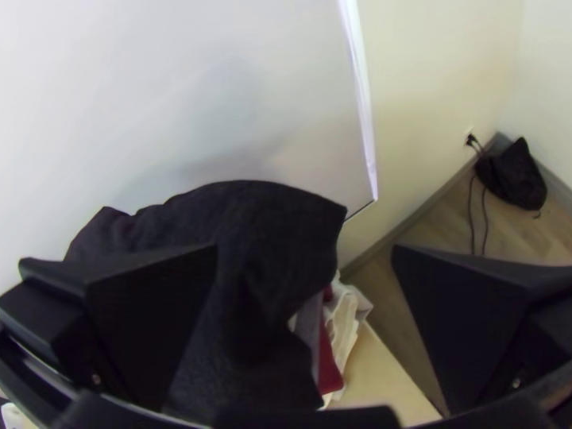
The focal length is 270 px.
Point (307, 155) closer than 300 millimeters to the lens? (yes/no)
no
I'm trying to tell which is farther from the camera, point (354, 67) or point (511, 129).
point (511, 129)
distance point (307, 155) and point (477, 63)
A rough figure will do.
648 millimeters
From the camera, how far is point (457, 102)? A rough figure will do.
699 millimeters
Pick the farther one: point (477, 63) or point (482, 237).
point (482, 237)
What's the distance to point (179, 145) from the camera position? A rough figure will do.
410 millimeters
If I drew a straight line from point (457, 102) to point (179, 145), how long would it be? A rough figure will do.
820 millimeters
